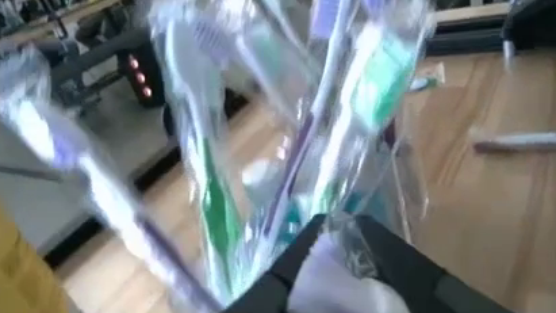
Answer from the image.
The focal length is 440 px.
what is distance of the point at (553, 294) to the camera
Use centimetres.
22.3 centimetres.
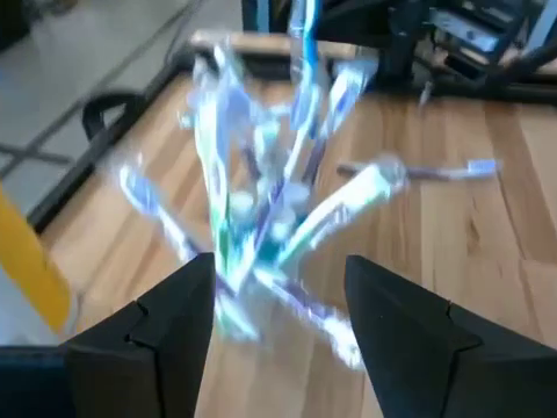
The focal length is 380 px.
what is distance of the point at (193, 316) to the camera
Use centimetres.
7.7 centimetres.
